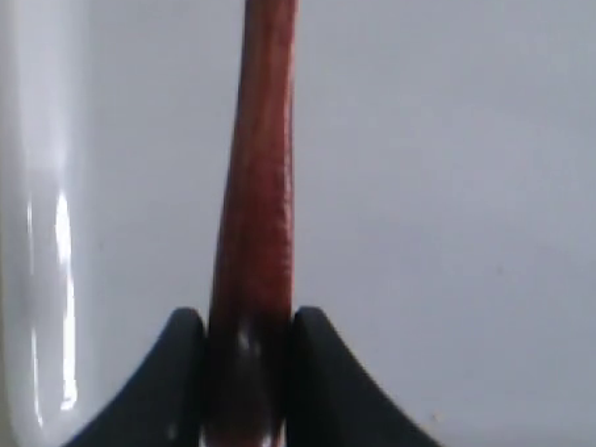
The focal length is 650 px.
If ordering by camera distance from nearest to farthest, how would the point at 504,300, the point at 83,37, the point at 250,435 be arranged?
the point at 250,435 → the point at 83,37 → the point at 504,300

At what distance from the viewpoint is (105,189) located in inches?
6.09

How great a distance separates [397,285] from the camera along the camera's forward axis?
0.165m

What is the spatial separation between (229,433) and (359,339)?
0.228 feet

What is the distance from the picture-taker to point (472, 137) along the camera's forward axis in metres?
0.161

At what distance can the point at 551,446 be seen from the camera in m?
0.173

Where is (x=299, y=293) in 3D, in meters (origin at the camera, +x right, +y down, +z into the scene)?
(0.000, 0.018, 0.164)

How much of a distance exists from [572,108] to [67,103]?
4.76 inches

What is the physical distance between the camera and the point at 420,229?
6.43 inches

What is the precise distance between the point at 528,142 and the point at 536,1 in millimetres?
33

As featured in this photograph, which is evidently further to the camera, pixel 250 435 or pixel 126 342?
pixel 126 342

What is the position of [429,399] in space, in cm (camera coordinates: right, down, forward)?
(3.3, 4.4, 17.1)

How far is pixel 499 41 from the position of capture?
157 mm

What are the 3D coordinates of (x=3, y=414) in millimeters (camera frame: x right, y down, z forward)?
(-75, 48, 163)

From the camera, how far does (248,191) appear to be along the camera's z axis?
104 mm

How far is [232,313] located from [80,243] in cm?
6.7

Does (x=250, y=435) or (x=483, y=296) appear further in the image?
(x=483, y=296)

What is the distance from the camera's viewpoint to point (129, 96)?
152 millimetres

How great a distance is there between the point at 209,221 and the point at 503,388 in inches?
3.35

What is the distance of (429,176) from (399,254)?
21 mm

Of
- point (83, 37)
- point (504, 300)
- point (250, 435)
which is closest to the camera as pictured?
point (250, 435)

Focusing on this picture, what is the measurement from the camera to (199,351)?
99mm

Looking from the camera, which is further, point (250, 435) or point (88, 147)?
point (88, 147)
